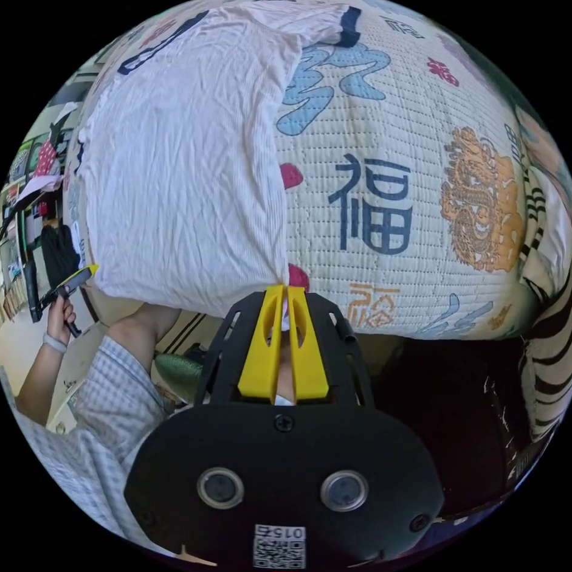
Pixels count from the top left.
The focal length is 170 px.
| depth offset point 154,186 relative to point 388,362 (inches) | -22.4 |
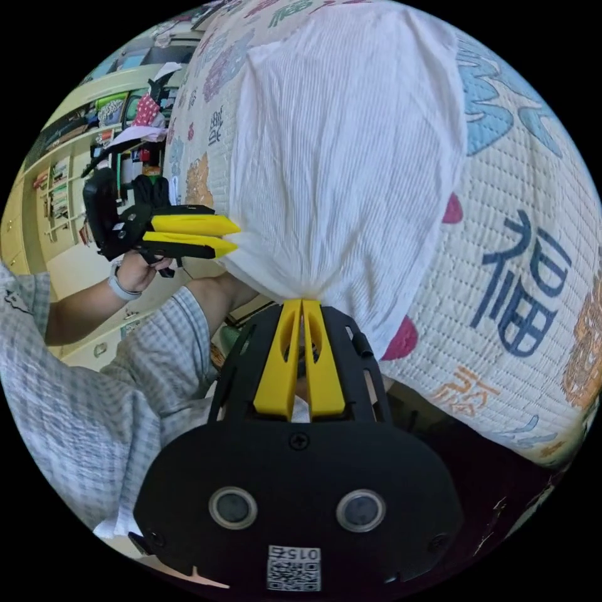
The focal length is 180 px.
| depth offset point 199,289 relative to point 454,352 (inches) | 11.2 |
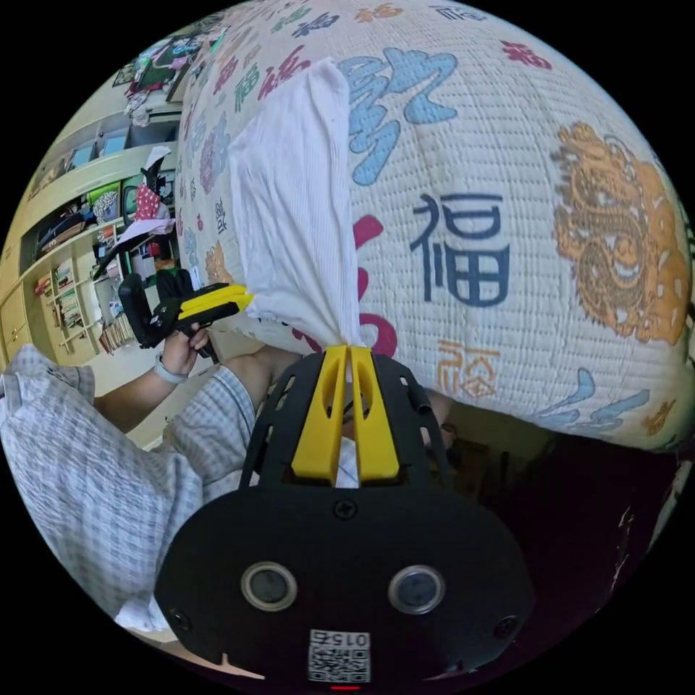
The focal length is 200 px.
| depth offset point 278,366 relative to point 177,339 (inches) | 11.4 |
